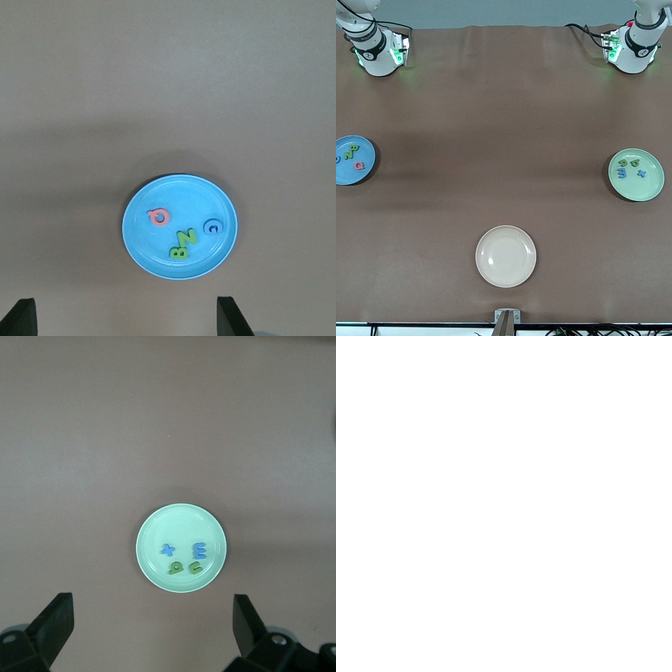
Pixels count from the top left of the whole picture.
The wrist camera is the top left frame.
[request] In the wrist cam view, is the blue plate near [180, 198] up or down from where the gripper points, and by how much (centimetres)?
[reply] The up/down move of the end effector in its own frame that lines it up with the blue plate near [180, 198] is 0.4 cm up.
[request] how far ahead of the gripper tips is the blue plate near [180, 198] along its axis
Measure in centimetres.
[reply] The gripper's remaining advance to be level with the blue plate near [180, 198] is 37.2 cm.
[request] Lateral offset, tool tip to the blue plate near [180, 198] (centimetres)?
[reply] To be in line with the blue plate near [180, 198], the fingertips should slide 7.2 cm to the right.
